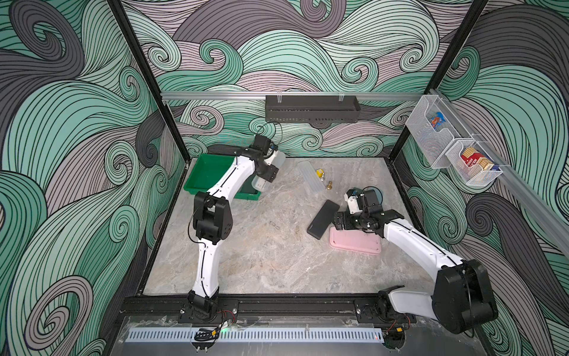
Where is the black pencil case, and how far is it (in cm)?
(317, 228), 92.6 cm
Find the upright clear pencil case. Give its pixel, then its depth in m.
(310, 175), 1.136 m
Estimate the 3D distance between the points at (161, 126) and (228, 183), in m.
0.65
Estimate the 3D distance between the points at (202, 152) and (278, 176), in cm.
47.0
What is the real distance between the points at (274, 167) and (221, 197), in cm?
34.5
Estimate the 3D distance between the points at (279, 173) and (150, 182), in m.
0.61
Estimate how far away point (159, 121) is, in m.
1.01
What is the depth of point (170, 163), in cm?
110.4
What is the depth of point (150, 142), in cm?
93.7
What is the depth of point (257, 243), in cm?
91.6
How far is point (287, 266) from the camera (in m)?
0.85
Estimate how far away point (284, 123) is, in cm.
111.7
